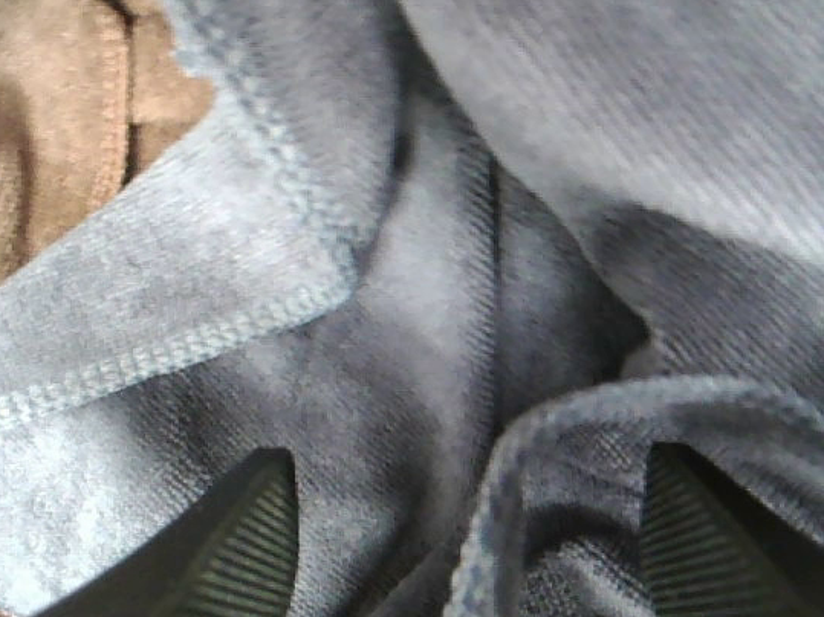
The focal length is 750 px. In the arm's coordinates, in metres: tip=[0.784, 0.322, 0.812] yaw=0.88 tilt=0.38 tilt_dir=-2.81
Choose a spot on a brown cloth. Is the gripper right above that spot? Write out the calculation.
Brown cloth: at (87, 95)
Where the gripper would land: (507, 446)
Error right in the image ≈ -0.086 m
Error up in the image ≈ 0.065 m
Image right, in the arm's axes = (cos(yaw), sin(yaw)) = (cos(0.88), sin(0.88)) = (0.637, 0.771)
Image up, in the arm's axes = (-sin(yaw), cos(yaw)) = (-0.771, 0.637)
Move = error right * image right + error up * image up = -0.086 * (0.637, 0.771) + 0.065 * (-0.771, 0.637) = (-0.105, -0.025) m
Target = tip + move = (0.784, 0.322) + (-0.105, -0.025) = (0.679, 0.297) m
Distance to move = sqrt((-0.105)^2 + (-0.025)^2) = 0.108 m
Lined up (within 0.02 m)? 0.108 >= 0.02, so no
